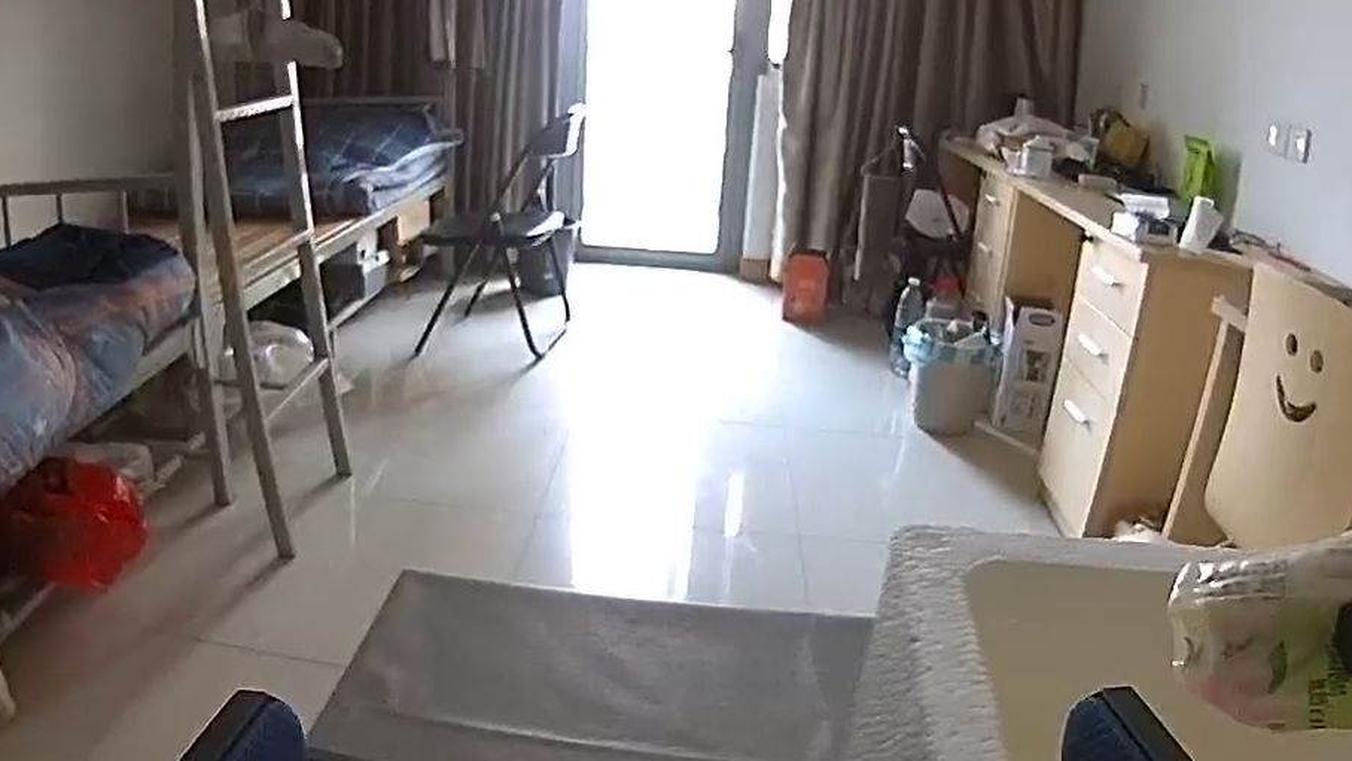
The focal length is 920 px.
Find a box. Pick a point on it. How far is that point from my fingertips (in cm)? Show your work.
Where the fingertips would meet: at (679, 669), depth ≈ 13.1 cm
Box: at (1034, 329), depth ≈ 244.6 cm
Forward = object depth - fingertip depth = 244.6 - 13.1 = 231.5 cm
Right of the fingertips ≈ 99.4 cm
Down from the fingertips ≈ -31.8 cm
Straight-line distance = sqrt(forward^2 + right^2 + down^2) = sqrt(231.5^2 + 99.4^2 + (-31.8)^2) = 253.9 cm
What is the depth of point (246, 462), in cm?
210.0
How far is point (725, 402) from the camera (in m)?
2.71
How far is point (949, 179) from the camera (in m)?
3.25
